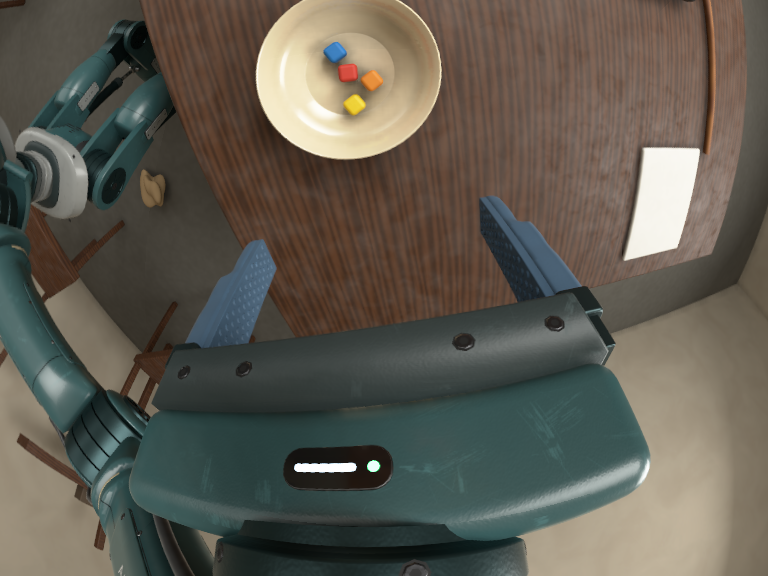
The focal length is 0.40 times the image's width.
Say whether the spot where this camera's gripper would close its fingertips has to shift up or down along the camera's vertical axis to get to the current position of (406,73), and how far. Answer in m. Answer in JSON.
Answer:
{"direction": "up", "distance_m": 0.271}

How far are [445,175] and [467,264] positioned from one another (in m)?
0.191

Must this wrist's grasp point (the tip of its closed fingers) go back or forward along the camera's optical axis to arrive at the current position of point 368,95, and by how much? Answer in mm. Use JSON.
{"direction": "forward", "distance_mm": 227}

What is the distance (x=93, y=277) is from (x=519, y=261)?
2516mm

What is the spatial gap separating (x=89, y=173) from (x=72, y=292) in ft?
6.404

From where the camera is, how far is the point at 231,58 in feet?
1.061

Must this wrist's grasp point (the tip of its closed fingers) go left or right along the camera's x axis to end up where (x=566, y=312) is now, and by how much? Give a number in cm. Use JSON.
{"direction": "right", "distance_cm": 4.7}

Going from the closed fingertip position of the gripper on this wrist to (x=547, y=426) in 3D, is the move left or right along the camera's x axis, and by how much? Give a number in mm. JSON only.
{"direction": "right", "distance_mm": 34}

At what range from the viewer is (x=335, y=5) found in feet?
0.883

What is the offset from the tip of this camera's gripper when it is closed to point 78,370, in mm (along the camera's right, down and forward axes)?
(-251, 97, 7)

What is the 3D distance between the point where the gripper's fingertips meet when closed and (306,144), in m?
0.303

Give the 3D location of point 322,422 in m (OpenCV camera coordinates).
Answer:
(-0.011, 0.025, 0.051)

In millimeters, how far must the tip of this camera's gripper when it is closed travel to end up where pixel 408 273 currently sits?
447

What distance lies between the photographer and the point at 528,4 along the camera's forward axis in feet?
0.898

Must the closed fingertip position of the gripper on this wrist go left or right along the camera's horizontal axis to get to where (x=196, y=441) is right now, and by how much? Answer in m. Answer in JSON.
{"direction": "left", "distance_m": 0.033}

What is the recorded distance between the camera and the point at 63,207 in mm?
359

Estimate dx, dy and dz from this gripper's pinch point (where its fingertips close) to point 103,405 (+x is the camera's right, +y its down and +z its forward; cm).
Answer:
(-21.5, 12.0, 0.4)

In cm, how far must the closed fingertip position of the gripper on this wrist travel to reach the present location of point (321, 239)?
40.8

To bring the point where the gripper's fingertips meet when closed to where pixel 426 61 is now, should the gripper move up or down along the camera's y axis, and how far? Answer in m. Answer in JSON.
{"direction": "up", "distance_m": 0.271}

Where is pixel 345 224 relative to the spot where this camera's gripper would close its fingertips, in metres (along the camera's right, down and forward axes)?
(-0.061, -0.083, 0.371)
